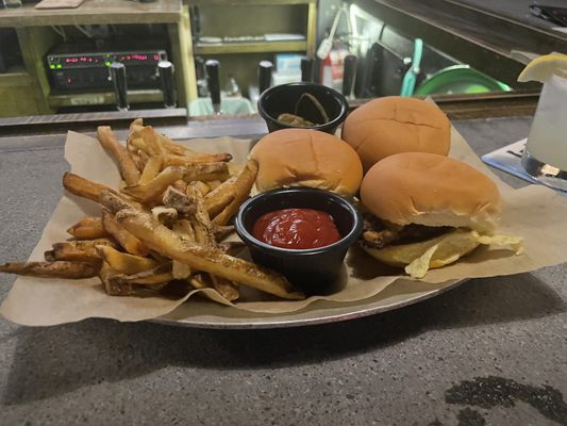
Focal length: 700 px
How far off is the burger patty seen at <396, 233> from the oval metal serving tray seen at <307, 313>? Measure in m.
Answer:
0.085 meters.
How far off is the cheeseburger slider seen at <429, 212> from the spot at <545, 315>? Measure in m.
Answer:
0.092 meters.
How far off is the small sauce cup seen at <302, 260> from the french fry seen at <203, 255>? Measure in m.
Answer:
0.056 meters.
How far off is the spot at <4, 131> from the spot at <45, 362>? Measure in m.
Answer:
0.303 meters.
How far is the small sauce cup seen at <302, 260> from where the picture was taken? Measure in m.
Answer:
0.390 meters.
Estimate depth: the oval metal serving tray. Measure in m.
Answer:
0.383 meters.
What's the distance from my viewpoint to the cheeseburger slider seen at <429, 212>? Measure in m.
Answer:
0.419 meters.
